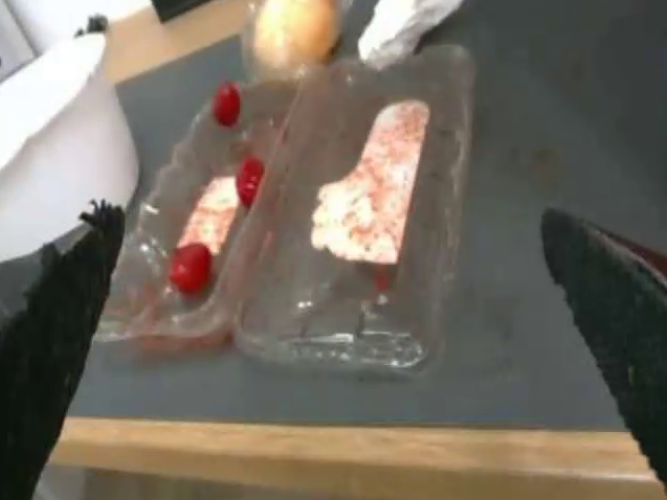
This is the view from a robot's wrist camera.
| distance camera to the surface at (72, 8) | 94.5 cm. |
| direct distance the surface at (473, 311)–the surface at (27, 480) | 18.9 cm. |
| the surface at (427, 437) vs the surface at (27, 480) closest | The surface at (27, 480). |
